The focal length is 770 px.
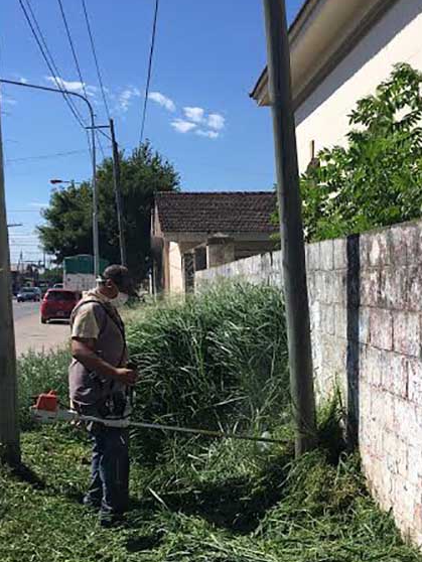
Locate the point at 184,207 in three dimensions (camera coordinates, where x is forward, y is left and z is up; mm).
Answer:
(31141, 1026, 2869)

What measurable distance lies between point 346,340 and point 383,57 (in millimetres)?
5488

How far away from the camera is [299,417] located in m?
5.03

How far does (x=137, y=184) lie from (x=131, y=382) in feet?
124

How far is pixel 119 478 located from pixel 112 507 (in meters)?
0.19

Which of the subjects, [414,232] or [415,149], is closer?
[414,232]

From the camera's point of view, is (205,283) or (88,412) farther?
(205,283)

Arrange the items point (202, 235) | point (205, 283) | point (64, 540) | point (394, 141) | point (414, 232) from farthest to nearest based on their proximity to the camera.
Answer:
point (202, 235)
point (205, 283)
point (394, 141)
point (64, 540)
point (414, 232)

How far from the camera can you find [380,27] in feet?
31.3

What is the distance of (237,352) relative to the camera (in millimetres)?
6481

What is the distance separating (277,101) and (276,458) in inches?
94.7

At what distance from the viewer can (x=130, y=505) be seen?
5.25 meters

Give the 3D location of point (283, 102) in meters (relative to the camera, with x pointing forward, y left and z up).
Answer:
(5.26, -0.49, 1.18)

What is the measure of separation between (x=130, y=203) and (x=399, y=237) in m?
38.8

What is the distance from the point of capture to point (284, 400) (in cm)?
585

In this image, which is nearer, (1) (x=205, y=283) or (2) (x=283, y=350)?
(2) (x=283, y=350)

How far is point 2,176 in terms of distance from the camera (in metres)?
6.41

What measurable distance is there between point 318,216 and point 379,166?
1.45 metres

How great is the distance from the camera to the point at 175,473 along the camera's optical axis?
5726mm

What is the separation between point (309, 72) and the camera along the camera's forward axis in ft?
43.4

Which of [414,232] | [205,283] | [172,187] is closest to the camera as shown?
[414,232]

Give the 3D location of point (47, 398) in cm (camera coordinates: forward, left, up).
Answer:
(553, 117, -84)

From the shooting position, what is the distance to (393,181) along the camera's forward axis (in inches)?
204
